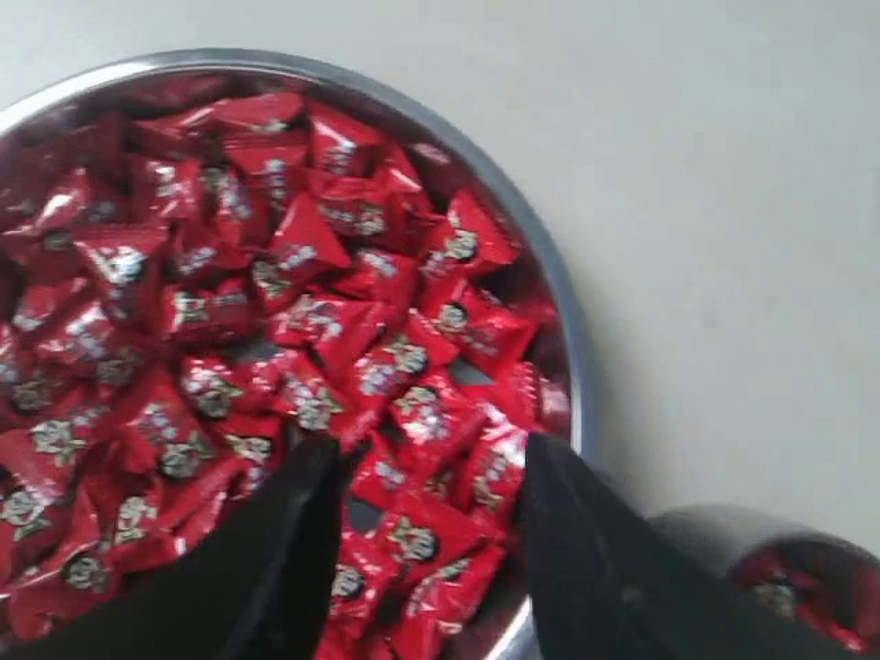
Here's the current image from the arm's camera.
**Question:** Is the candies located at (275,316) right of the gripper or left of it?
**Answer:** left

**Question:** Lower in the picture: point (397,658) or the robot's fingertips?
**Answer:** point (397,658)

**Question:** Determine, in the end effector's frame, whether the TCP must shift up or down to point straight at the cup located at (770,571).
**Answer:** down

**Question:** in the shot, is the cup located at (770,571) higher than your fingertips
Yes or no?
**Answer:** no

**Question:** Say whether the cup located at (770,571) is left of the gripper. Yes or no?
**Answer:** no

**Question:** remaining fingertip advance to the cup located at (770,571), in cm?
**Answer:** 5.1 centimeters

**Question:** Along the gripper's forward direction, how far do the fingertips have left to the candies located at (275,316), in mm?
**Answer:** 125 millimeters

